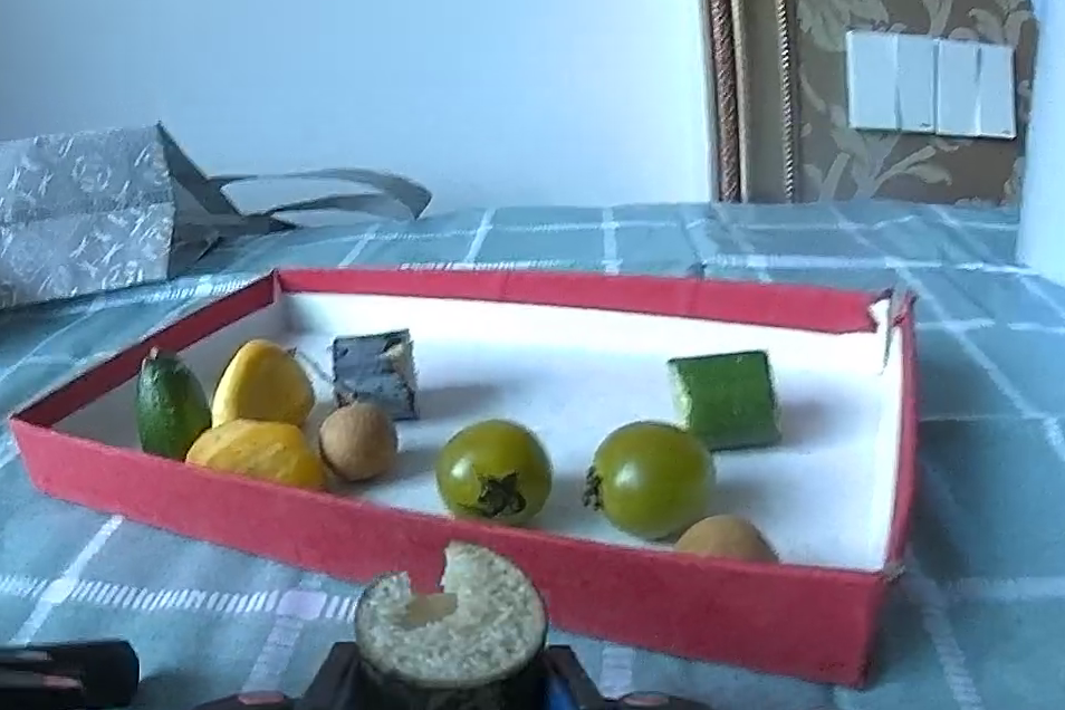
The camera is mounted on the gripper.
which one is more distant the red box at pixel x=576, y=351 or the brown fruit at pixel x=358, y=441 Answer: The red box.
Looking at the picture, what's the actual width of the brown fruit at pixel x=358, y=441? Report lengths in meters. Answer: 0.027 m.
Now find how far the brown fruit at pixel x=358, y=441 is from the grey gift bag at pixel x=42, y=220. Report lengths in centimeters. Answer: 42.7 cm.
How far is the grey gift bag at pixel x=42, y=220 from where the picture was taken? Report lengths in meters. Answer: 0.556 m.
